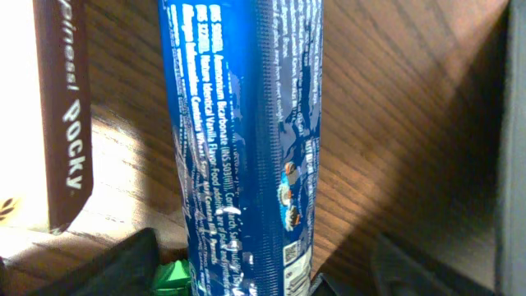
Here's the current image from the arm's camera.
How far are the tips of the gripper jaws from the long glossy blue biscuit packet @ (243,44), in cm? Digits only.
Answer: 6.7
